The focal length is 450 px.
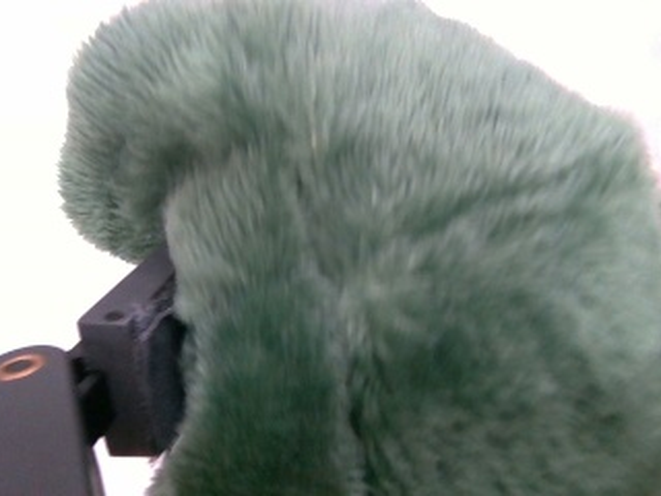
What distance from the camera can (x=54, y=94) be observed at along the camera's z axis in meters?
0.181

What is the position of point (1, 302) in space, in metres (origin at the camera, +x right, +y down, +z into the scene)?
(-0.105, 0.017, 0.148)

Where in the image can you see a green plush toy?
(403,271)

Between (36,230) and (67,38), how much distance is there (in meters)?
0.087

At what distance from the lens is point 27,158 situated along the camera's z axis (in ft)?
0.561

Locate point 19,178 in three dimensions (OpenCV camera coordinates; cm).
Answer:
(-11.2, -2.5, 16.7)

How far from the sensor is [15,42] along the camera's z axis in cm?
19.1

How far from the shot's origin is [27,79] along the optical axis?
18.4cm

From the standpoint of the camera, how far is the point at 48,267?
154 millimetres

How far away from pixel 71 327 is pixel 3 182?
0.067 m

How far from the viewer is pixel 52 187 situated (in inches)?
6.52

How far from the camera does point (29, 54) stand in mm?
188

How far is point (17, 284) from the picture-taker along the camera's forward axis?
0.152 metres
